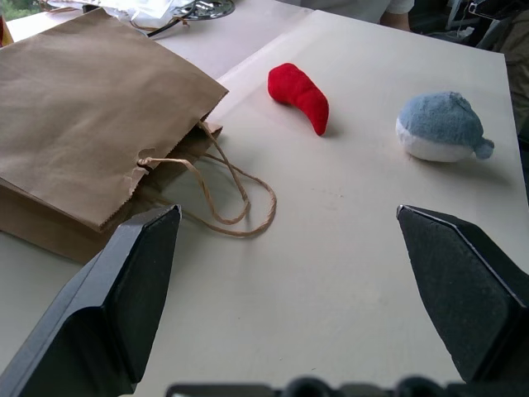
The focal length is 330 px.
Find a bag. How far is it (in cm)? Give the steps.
Location: (91, 107)
Edge pixels: (14, 43), (148, 200)
Size in the image = √((148 - 14)² + (200 - 43)²) = 206 px
Physical size ≈ 16.6 cm
Distance from the camera = focal length · physical size / size in the image = 330 · 16.6 / 206 = 26.6 cm
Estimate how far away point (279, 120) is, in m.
0.386
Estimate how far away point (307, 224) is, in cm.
27.7
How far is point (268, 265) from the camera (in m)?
0.246
